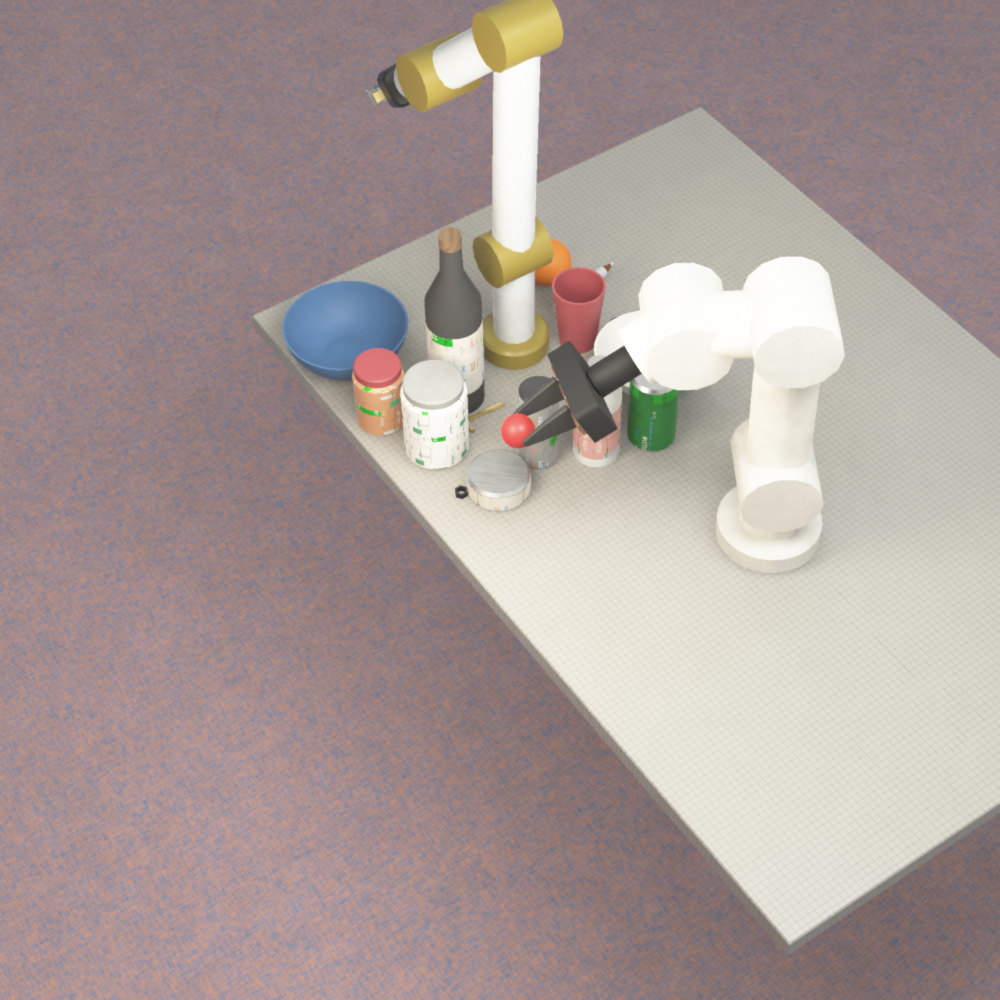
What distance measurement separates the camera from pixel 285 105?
4.195 meters

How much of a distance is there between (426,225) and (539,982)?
1676mm

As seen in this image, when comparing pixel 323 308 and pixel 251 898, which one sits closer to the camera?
pixel 323 308

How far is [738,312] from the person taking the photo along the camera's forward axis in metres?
2.234

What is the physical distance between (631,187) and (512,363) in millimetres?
430

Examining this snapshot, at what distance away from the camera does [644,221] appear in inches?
115.21

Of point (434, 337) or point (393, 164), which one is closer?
point (434, 337)

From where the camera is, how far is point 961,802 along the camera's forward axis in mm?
2271

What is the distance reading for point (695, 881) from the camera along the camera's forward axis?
2.975 meters

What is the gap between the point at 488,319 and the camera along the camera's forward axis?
9.015 feet

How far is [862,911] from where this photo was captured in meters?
2.938

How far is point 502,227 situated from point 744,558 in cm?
53.8

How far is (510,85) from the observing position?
7.738ft

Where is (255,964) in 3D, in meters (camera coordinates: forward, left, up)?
(2.897, 0.366, -0.695)

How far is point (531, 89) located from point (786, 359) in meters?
0.478

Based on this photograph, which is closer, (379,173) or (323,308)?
(323,308)

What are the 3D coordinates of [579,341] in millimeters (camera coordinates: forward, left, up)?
(2727, -112, 223)

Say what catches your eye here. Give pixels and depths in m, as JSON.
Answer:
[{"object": "hex key", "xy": [483, 413], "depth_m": 2.671}]
